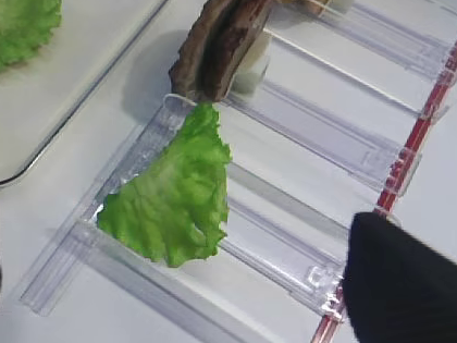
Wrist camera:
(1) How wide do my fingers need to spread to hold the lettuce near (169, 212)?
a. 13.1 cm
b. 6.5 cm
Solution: b. 6.5 cm
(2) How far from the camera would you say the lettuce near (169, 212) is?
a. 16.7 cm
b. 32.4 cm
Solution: b. 32.4 cm
